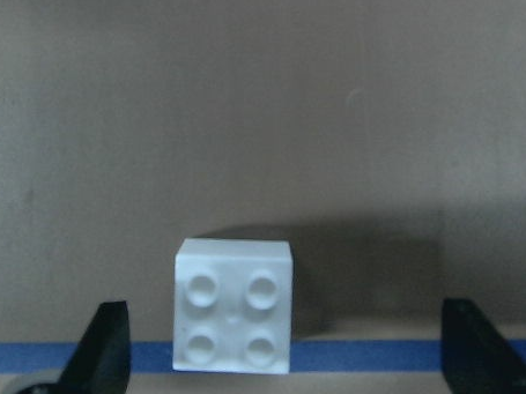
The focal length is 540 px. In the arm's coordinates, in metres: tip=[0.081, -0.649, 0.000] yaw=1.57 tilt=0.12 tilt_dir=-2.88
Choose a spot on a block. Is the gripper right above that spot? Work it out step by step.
Block: at (232, 283)
Spot straight below the gripper: (288, 311)
Error right in the image ≈ -0.015 m
Error up in the image ≈ 0.013 m
Image right, in the arm's axes = (cos(yaw), sin(yaw)) = (cos(1.57), sin(1.57)) = (0.001, 1.000)
Image up, in the arm's axes = (-sin(yaw), cos(yaw)) = (-1.000, 0.001)
Move = error right · image right + error up · image up = -0.015 · (0.001, 1.000) + 0.013 · (-1.000, 0.001) = (-0.013, -0.015) m
New position = tip + move = (0.081, -0.649) + (-0.013, -0.015) = (0.068, -0.664) m
Length of the move = √((-0.013)² + (-0.015)²) = 0.01985 m
Lined up (within 0.02 m)? 0.01985 < 0.02, so yes
